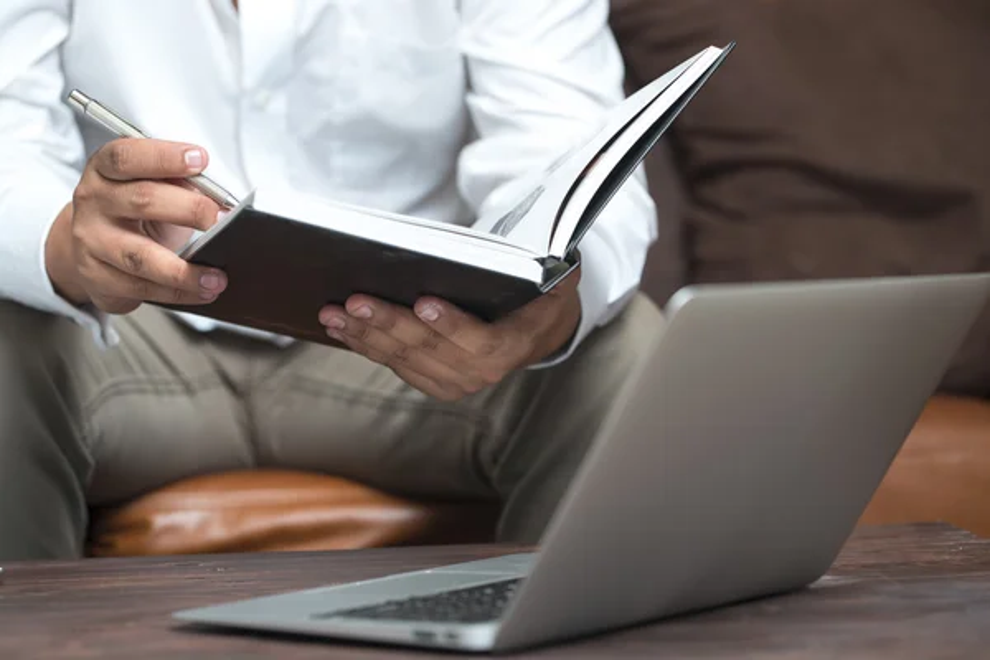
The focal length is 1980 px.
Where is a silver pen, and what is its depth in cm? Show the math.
Position in the image: (134, 131)
Edge pixels: (70, 93), (236, 205)
Apparent size = √((236 - 70)² + (205 - 93)²) = 200 px
Physical size ≈ 11.0 cm
Depth = focal length · physical size / apparent size = 1980 · 11.0 / 200 = 108.9 cm
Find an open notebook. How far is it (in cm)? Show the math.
Position in the image: (434, 253)
Edge pixels: (172, 307), (726, 55)
Apparent size = √((726 - 172)² + (307 - 55)²) = 609 px
Physical size ≈ 30.8 cm
Depth = focal length · physical size / apparent size = 1980 · 30.8 / 609 = 100.1 cm
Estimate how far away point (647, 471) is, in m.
0.772
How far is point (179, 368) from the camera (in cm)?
138.8
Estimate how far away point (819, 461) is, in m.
0.864
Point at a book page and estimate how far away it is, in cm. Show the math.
Position in the image: (566, 175)
Edge pixels: (500, 236), (700, 55)
Apparent size = √((700 - 500)² + (236 - 55)²) = 270 px
Physical size ≈ 14.0 cm
Depth = focal length · physical size / apparent size = 1980 · 14.0 / 270 = 102.7 cm
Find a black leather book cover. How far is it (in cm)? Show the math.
Position in the image: (334, 274)
Edge pixels: (192, 261), (558, 278)
Apparent size = √((558 - 192)² + (278 - 261)²) = 366 px
Physical size ≈ 18.9 cm
Depth = focal length · physical size / apparent size = 1980 · 18.9 / 366 = 102.2 cm
